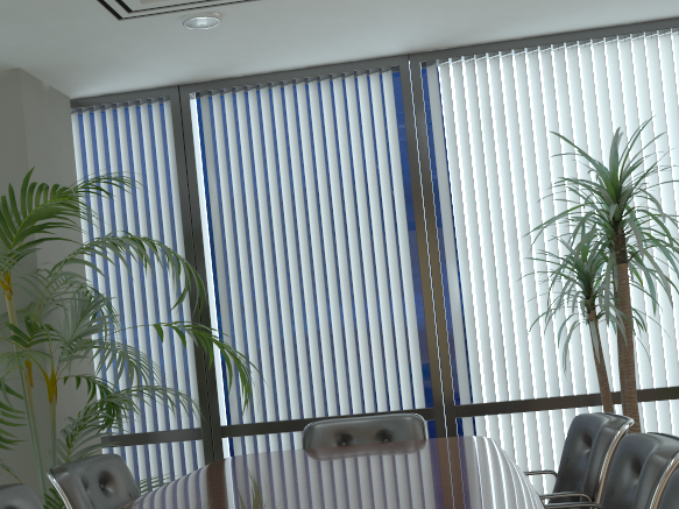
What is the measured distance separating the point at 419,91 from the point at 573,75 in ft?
3.21

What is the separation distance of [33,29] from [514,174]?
3.07 meters

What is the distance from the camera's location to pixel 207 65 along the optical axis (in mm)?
6437

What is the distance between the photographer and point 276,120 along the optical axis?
6.85 metres

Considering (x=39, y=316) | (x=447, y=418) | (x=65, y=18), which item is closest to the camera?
(x=65, y=18)

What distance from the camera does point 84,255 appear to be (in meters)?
6.94

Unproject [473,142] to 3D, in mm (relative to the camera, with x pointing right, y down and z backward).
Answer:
(861, -717, -6700)

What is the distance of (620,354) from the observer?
19.2 feet

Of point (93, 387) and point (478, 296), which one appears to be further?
point (478, 296)

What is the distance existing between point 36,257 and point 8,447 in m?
1.16

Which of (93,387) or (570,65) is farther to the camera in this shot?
(570,65)

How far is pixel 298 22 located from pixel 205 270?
180cm

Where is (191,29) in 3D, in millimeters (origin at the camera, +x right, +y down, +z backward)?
(-813, -1230, -5691)

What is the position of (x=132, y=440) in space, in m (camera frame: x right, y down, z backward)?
(-1.37, 1.23, -6.71)

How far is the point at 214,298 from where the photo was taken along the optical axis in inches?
269

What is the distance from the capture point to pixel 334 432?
17.4 ft

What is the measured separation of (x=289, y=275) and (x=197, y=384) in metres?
0.94

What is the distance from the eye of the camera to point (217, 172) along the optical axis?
22.6ft

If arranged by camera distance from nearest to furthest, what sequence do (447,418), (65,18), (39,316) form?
(65,18) → (39,316) → (447,418)

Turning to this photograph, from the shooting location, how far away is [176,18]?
5.47 m

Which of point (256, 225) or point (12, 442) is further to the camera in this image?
point (256, 225)

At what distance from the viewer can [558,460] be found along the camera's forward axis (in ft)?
21.3

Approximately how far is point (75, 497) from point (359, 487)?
1274mm
